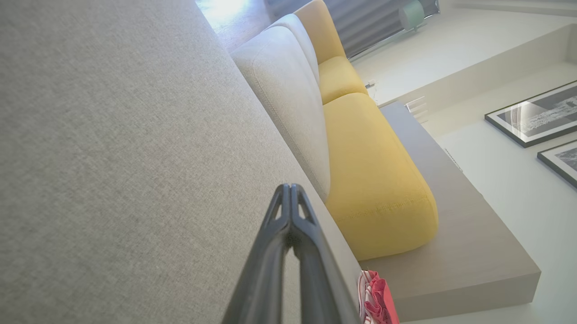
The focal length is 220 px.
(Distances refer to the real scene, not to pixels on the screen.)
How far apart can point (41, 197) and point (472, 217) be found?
117.6 cm

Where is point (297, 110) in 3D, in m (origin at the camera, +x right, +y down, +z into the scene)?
(0.028, -0.196, 0.709)

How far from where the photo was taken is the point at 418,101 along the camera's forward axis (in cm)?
180.4

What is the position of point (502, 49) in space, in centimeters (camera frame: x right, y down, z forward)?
(165.6, -95.4, 161.3)

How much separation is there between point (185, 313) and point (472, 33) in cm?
306.2

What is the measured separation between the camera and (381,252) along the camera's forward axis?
2.921 ft

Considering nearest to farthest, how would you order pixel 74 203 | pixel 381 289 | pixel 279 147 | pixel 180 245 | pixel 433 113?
pixel 74 203 < pixel 180 245 < pixel 279 147 < pixel 381 289 < pixel 433 113

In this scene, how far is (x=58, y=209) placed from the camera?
0.111m

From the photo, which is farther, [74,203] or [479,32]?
[479,32]

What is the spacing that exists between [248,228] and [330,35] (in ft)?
9.411

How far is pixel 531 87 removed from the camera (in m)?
1.539

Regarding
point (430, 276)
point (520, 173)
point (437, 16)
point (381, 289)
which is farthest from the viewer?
point (437, 16)

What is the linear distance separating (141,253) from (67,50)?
0.144 m

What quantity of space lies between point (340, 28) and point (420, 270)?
11.404 ft

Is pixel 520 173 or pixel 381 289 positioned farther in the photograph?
pixel 520 173

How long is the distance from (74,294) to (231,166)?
0.162 m

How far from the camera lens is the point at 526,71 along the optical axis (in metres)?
1.622

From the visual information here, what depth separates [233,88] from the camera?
0.328 m

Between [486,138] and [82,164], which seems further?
[486,138]

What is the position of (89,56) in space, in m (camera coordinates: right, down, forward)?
(-0.142, -0.082, 0.149)

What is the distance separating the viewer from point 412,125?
1514mm

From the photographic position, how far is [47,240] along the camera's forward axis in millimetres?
104

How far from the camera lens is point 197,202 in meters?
0.190
